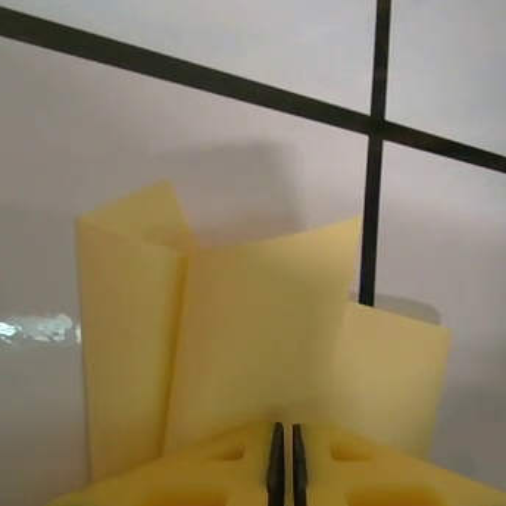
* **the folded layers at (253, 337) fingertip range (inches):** 0.7
